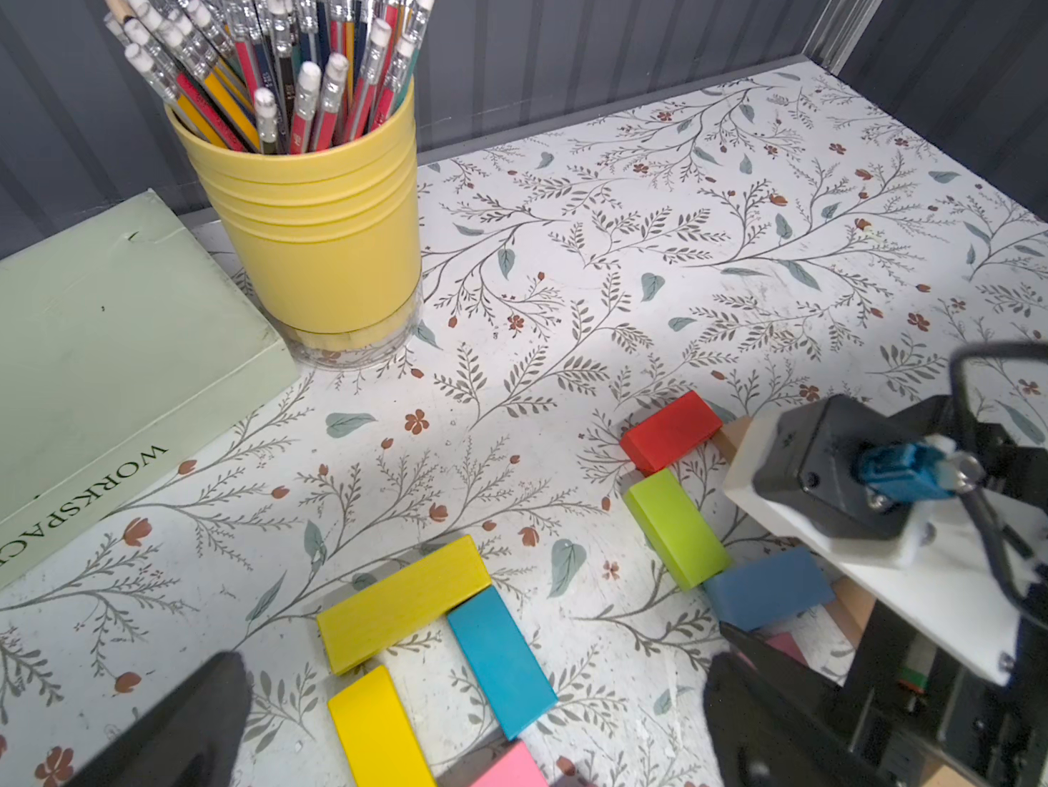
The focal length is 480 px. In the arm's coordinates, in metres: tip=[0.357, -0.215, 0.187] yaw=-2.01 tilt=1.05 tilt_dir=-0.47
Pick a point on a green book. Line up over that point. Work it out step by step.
Green book: pixel (11, 391)
Spot straight below the gripper: (455, 713)
Gap right in the picture: about -0.257 m
Gap up in the picture: about 0.145 m
Picture right, in the arm's axes = (cos(yaw), sin(yaw)) = (cos(-2.01), sin(-2.01)) = (-0.425, -0.905)
Picture up, in the arm's axes = (-sin(yaw), cos(yaw)) = (0.905, -0.425)
Move = gap right * picture right + gap up * picture up = -0.257 * (-0.425, -0.905) + 0.145 * (0.905, -0.425) = (0.240, 0.171) m
New position = tip + move = (0.357, -0.215) + (0.240, 0.171) = (0.597, -0.044) m
Length of the move = sqrt(0.240^2 + 0.171^2) = 0.295 m
Lined up before moving (within 0.02 m)? 0.295 >= 0.02, so no
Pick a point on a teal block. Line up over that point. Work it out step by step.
Teal block: pixel (500, 670)
Spot straight below the gripper: (455, 713)
Gap right in the picture: about 0.021 m
Gap up in the picture: about 0.016 m
Picture right, in the arm's axes = (cos(yaw), sin(yaw)) = (cos(-2.01), sin(-2.01)) = (-0.425, -0.905)
Picture up, in the arm's axes = (-sin(yaw), cos(yaw)) = (0.905, -0.425)
Move = gap right * picture right + gap up * picture up = 0.021 * (-0.425, -0.905) + 0.016 * (0.905, -0.425) = (0.006, -0.026) m
New position = tip + move = (0.357, -0.215) + (0.006, -0.026) = (0.363, -0.241) m
Length of the move = sqrt(0.006^2 + (-0.026)^2) = 0.027 m
Lined up before moving (within 0.02 m)? 0.027 >= 0.02, so no
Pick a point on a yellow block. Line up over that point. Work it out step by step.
Yellow block: pixel (404, 602)
Spot straight below the gripper: (455, 713)
Gap right in the picture: about -0.028 m
Gap up in the picture: about 0.046 m
Picture right, in the arm's axes = (cos(yaw), sin(yaw)) = (cos(-2.01), sin(-2.01)) = (-0.425, -0.905)
Picture up, in the arm's axes = (-sin(yaw), cos(yaw)) = (0.905, -0.425)
Move = gap right * picture right + gap up * picture up = -0.028 * (-0.425, -0.905) + 0.046 * (0.905, -0.425) = (0.054, 0.006) m
New position = tip + move = (0.357, -0.215) + (0.054, 0.006) = (0.411, -0.209) m
Length of the move = sqrt(0.054^2 + 0.006^2) = 0.054 m
Lined up before moving (within 0.02 m)? 0.054 >= 0.02, so no
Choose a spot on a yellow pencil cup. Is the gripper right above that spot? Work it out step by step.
Yellow pencil cup: pixel (322, 227)
Spot straight below the gripper: (455, 713)
Gap right in the picture: about -0.071 m
Gap up in the picture: about 0.183 m
Picture right, in the arm's axes = (cos(yaw), sin(yaw)) = (cos(-2.01), sin(-2.01)) = (-0.425, -0.905)
Picture up, in the arm's axes = (-sin(yaw), cos(yaw)) = (0.905, -0.425)
Move = gap right * picture right + gap up * picture up = -0.071 * (-0.425, -0.905) + 0.183 * (0.905, -0.425) = (0.196, -0.014) m
New position = tip + move = (0.357, -0.215) + (0.196, -0.014) = (0.553, -0.229) m
Length of the move = sqrt(0.196^2 + (-0.014)^2) = 0.196 m
Lined up (within 0.02 m)? 0.196 >= 0.02, so no
